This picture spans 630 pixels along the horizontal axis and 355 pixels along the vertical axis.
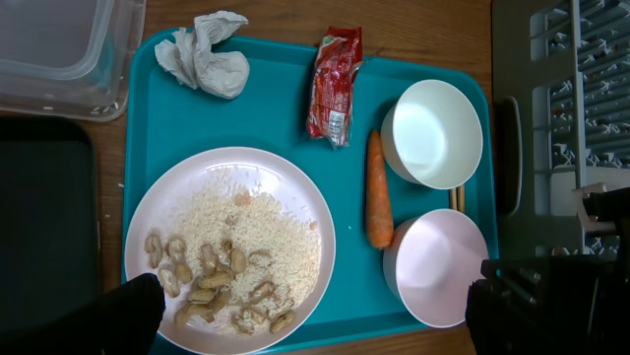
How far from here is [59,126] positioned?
0.26m

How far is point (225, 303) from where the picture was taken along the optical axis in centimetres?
29.0

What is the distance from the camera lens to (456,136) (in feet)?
1.22

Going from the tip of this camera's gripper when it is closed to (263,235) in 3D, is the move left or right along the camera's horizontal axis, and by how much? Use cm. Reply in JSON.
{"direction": "left", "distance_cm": 5.0}

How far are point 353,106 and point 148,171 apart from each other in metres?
0.22

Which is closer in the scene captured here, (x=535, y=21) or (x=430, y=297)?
(x=430, y=297)

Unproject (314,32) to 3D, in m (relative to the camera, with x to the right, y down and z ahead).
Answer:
(-0.002, -0.166, 0.361)

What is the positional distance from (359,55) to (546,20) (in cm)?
24.8

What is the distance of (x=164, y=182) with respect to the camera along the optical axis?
27.8 cm

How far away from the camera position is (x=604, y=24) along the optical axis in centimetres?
39.7

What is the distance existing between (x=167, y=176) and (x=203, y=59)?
105 millimetres

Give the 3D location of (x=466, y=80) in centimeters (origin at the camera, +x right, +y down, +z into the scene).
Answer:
(19.3, -12.6, 40.9)

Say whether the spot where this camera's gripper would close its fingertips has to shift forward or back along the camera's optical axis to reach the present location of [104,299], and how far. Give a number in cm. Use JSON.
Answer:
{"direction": "back", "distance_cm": 2.1}

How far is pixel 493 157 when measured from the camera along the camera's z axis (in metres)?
0.43

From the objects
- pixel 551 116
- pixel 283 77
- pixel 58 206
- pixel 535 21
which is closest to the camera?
pixel 58 206

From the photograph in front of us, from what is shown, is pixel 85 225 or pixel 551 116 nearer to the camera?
pixel 85 225

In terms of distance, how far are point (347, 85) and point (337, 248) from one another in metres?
0.18

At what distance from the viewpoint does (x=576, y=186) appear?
0.34 meters

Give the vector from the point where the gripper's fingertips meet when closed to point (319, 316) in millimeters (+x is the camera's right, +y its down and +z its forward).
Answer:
(5, 109, 235)

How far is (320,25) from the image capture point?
0.36 meters

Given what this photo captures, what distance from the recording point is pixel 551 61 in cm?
37.3

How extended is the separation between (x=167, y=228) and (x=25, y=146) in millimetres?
131

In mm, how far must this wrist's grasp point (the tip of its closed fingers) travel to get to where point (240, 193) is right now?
225

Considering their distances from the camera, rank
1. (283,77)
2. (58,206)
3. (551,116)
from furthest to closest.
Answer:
(551,116) → (283,77) → (58,206)

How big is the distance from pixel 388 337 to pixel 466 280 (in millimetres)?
107

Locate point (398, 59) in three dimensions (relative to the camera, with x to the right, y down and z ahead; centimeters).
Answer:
(10.2, -14.7, 39.6)
